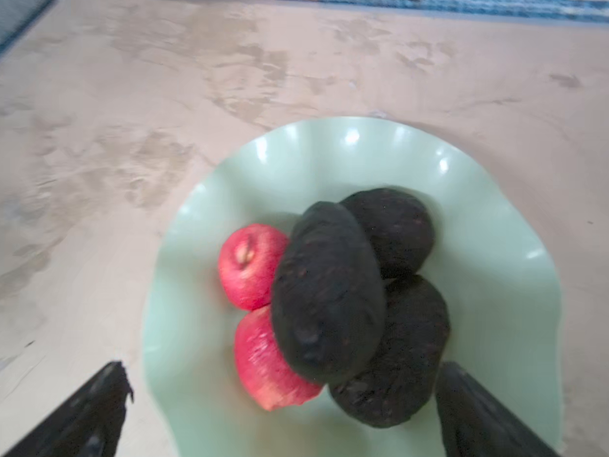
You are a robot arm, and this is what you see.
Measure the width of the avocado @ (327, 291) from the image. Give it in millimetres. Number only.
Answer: 54
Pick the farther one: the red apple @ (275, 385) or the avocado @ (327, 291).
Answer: red apple
